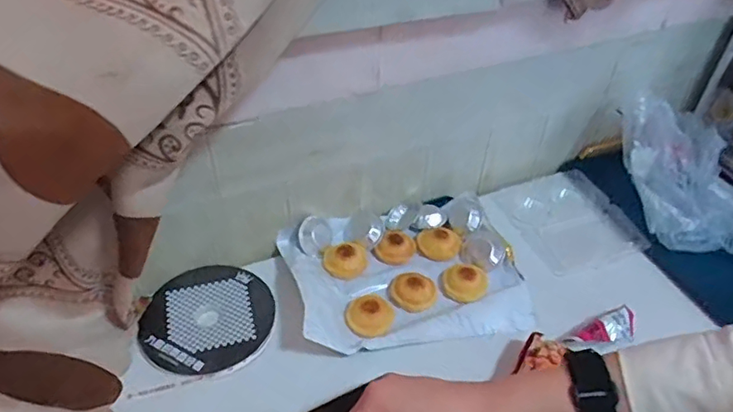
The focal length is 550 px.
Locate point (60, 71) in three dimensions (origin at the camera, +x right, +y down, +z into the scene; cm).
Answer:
(-25.5, -11.2, 45.8)

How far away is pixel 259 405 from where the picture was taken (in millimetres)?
665

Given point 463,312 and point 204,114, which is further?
point 463,312

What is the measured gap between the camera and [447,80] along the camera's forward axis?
0.819m

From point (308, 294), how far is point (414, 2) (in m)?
0.395

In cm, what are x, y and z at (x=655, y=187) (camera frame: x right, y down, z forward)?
(44.9, -2.9, 85.4)

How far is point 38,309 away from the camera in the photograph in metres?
0.718

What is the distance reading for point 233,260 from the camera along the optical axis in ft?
2.710

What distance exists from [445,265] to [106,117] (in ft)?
1.741

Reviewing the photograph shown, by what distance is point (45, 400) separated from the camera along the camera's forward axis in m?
0.635

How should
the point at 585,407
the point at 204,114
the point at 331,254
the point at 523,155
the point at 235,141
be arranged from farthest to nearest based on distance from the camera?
1. the point at 523,155
2. the point at 331,254
3. the point at 235,141
4. the point at 204,114
5. the point at 585,407

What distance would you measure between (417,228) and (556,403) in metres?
0.537

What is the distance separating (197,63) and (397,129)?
39.1 cm

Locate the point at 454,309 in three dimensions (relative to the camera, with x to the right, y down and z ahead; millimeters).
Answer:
(125, 147, 778)

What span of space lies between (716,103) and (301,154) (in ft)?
2.634

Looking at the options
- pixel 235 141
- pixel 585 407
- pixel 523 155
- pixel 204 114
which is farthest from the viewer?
pixel 523 155

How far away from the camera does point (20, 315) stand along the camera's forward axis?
708 mm

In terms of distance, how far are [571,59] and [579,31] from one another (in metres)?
0.071

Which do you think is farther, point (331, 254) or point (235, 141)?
point (331, 254)

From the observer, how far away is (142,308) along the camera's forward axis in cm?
76.5

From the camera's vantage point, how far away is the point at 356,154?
0.829 metres

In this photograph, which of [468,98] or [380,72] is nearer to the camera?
[380,72]

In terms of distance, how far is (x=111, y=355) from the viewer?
72.0 cm
